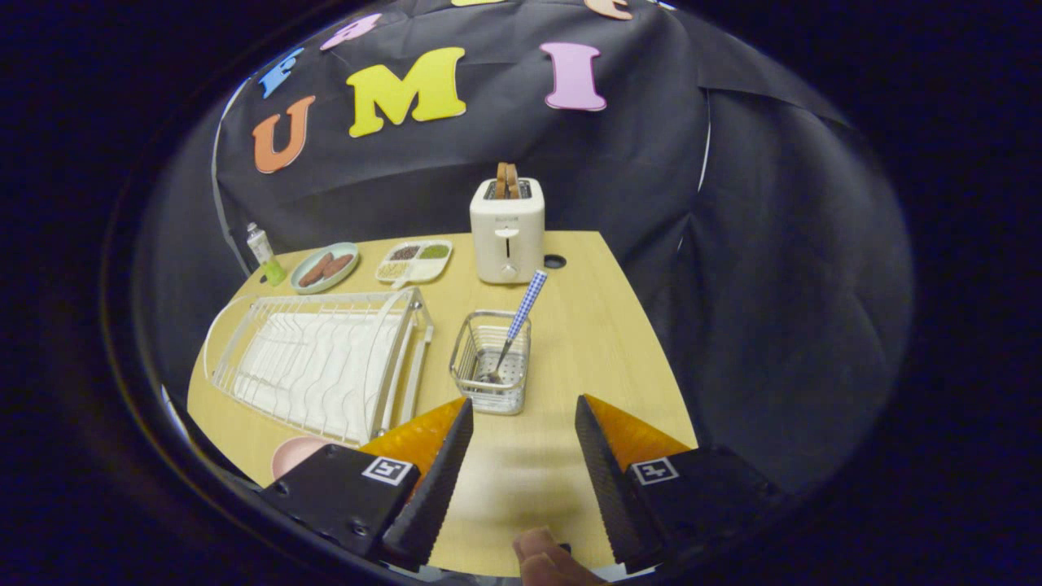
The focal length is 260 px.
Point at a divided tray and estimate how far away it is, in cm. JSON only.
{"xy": [413, 261], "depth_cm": 53.6}
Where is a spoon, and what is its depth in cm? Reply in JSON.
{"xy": [519, 320], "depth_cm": 28.7}
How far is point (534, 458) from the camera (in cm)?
24.0
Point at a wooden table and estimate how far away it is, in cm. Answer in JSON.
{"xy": [602, 341], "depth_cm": 37.1}
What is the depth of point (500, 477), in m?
0.219
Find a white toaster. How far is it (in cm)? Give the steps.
Location: (507, 229)
Edges: (471, 230), (544, 230)
Apparent size = 544 - 471 = 73 px
True size ≈ 11.8 cm
Depth = focal length × true size / apparent size = 260 × 11.8 / 73 = 42.0 cm
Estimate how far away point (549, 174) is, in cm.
63.8
